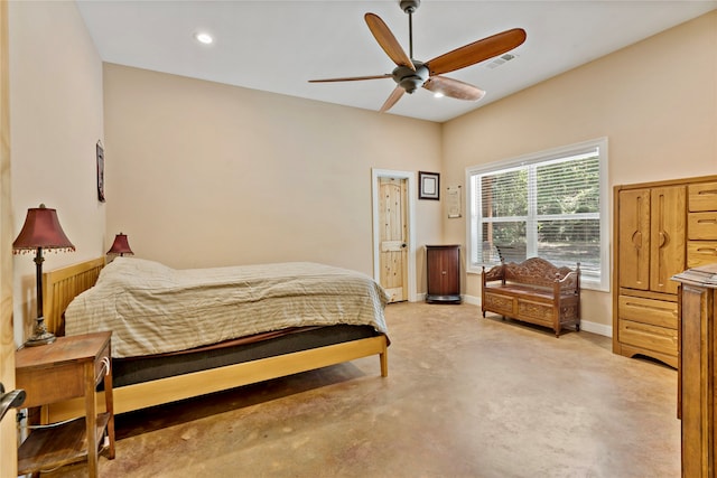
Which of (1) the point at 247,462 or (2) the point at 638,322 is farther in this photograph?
(2) the point at 638,322

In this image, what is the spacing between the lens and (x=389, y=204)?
17.4ft

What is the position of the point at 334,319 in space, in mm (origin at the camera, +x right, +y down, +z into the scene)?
(-183, 613, 2541)

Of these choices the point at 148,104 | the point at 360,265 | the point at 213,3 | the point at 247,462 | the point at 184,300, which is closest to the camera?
the point at 247,462

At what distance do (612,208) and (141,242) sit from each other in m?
5.08

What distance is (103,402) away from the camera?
184 centimetres

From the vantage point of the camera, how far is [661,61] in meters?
3.12

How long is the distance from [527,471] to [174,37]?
4195mm

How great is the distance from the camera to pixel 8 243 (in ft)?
2.30

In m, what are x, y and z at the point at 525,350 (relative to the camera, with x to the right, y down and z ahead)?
(1.62, 1.08, 3.23)

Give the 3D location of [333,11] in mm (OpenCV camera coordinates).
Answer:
(-206, -1862, 2738)

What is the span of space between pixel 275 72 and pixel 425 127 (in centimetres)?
270

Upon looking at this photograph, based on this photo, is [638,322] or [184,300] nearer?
[184,300]

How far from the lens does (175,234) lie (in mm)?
3812

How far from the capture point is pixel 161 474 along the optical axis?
167 centimetres

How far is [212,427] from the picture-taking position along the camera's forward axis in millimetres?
2074

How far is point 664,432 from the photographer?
1.93 m

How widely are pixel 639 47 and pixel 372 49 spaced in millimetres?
2600

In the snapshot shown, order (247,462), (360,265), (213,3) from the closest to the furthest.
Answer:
(247,462)
(213,3)
(360,265)

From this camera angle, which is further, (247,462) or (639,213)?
(639,213)

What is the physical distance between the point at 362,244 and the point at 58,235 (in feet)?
12.1

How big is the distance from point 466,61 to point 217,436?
9.71 ft

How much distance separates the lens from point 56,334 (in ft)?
6.29
